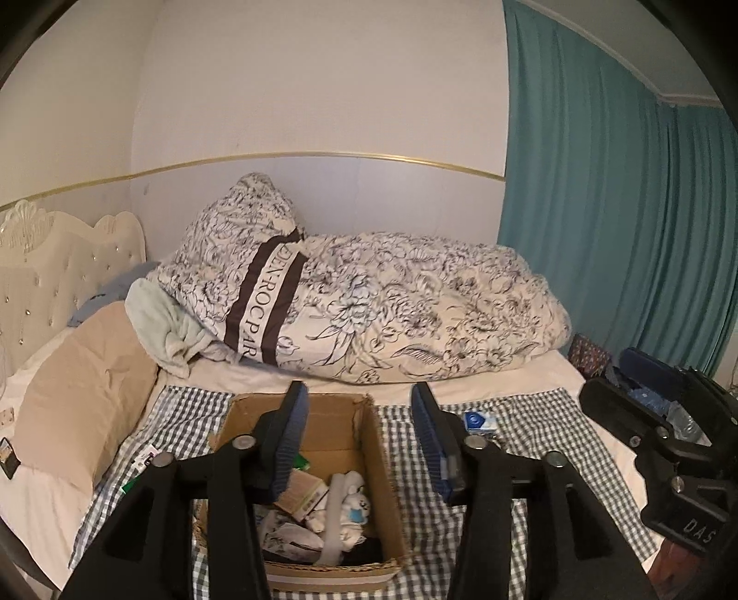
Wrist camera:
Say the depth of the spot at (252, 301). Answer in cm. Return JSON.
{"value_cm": 61.0}
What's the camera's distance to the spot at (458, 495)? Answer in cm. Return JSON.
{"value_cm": 7.1}
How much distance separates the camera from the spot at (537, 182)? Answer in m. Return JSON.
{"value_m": 1.166}
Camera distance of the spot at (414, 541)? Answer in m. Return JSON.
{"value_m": 0.329}
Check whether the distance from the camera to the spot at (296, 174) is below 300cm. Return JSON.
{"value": true}
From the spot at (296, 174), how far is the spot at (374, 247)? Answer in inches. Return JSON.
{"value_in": 25.0}
